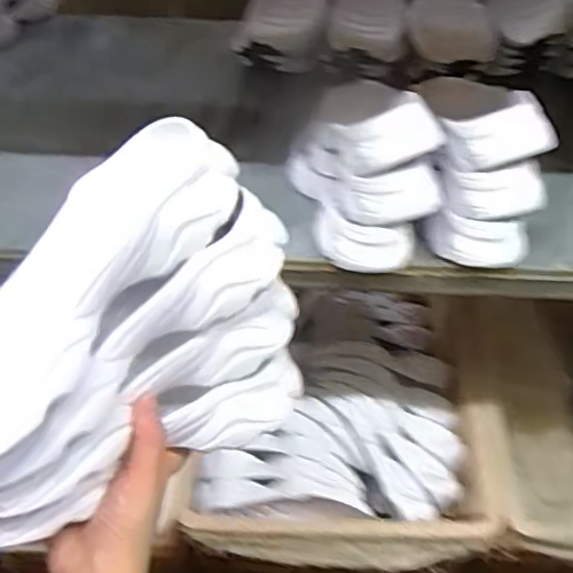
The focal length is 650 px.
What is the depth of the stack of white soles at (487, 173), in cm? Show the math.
Opposite edges: (485, 83), (485, 269)
True size ~ 18.4 cm
Size in the image = 269 - 83 = 186 px
Distance from the camera = focal length * true size / size in the image = 650 * 18.4 / 186 = 64.3 cm
